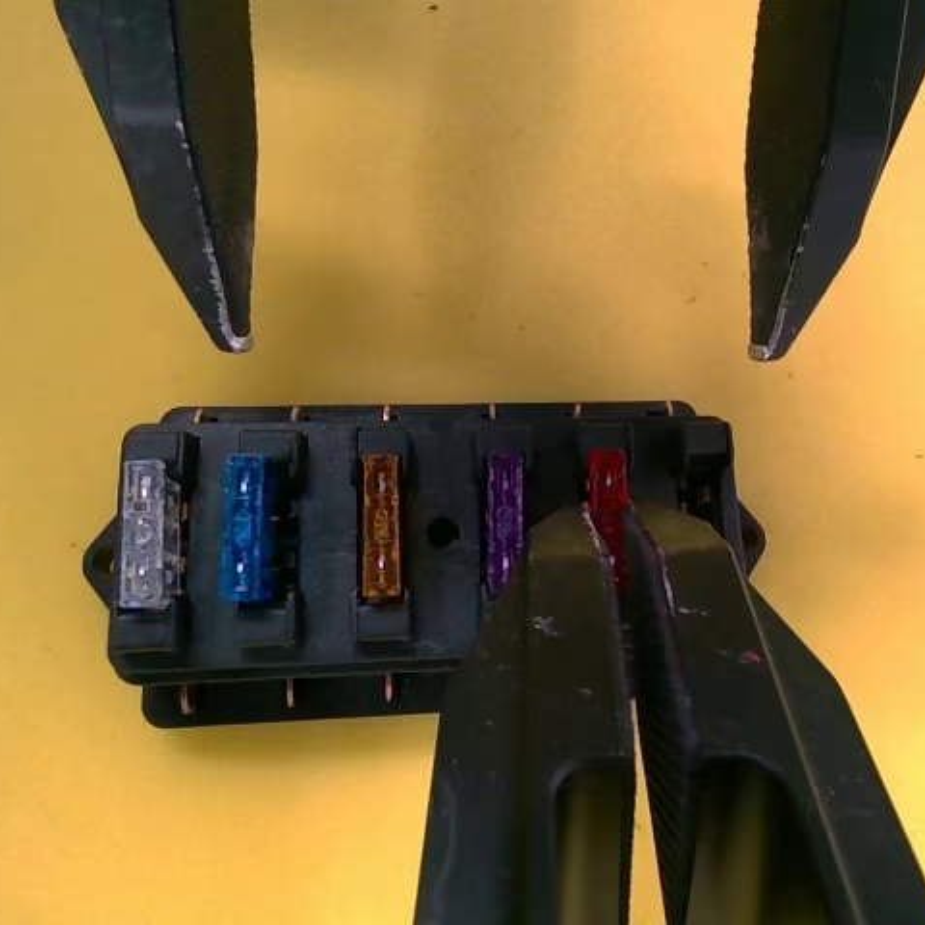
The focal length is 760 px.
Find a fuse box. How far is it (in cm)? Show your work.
Position in the image: (299, 563)
Endpoints: (416, 407), (431, 709)
Size in pixels = sqrt((431 - 416)^2 + (709 - 407)^2) = 302 px
Actual size: about 4.6 cm
Distance from the camera = focal length * actual size / size in pixels = 760 * 4.6 / 302 = 11.6 cm
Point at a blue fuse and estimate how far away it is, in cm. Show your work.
Position in the image: (247, 548)
Endpoints: (247, 455), (247, 602)
Size in pixels = 602 - 455 = 147 px
Actual size: about 2.0 cm
Distance from the camera = focal length * actual size / size in pixels = 760 * 2.0 / 147 = 10.3 cm
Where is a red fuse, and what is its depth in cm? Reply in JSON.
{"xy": [607, 463], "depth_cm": 11.3}
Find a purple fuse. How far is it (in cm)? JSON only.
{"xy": [505, 467], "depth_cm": 11.3}
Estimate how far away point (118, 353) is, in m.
0.127
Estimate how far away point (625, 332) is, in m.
0.141
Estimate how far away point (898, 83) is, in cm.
8.5
